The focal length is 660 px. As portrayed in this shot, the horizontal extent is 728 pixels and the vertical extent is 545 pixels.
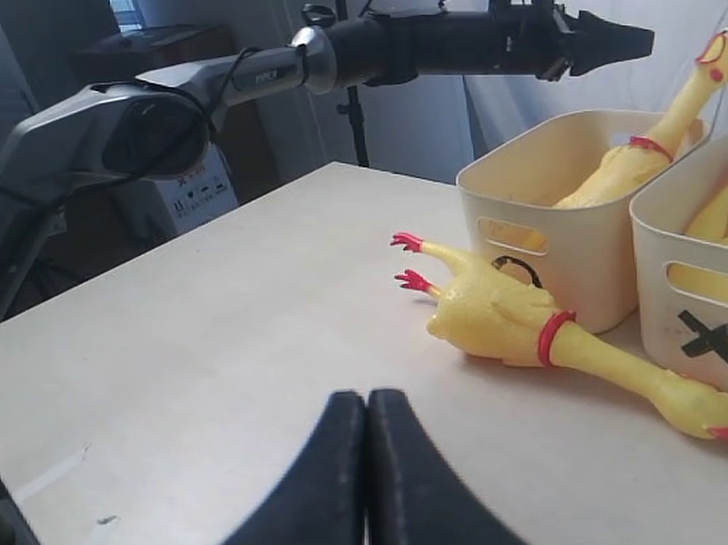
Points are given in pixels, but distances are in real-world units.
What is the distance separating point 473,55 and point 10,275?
1.277 feet

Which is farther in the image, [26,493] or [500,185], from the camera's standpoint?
[500,185]

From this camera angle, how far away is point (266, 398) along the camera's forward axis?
2.149ft

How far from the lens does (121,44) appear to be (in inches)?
83.59

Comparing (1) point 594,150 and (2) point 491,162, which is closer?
(2) point 491,162

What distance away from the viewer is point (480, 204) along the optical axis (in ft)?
2.03

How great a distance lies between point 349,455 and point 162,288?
87.1 centimetres

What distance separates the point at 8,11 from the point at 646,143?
2.21m

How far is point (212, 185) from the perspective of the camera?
6.203ft

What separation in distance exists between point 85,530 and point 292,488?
550 millimetres

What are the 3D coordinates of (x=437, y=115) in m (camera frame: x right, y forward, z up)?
(0.169, 1.508, 0.360)

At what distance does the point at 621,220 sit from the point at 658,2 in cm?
41.1

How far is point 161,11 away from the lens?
2.37 metres

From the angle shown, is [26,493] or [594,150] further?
[594,150]

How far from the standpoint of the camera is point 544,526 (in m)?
0.47

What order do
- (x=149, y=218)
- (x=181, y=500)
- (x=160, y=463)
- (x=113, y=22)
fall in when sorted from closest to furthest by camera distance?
(x=181, y=500)
(x=160, y=463)
(x=149, y=218)
(x=113, y=22)

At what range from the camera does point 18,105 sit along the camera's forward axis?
2241 mm

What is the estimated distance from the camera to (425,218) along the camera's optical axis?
36.92 inches

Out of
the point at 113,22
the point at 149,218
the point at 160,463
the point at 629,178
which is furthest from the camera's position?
the point at 113,22

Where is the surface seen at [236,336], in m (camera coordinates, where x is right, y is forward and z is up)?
(-0.148, 0.768, -0.075)

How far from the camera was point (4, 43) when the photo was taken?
220.3 centimetres

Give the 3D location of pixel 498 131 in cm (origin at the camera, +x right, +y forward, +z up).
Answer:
(26.4, 129.6, 27.7)

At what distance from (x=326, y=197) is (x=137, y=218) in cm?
108.3
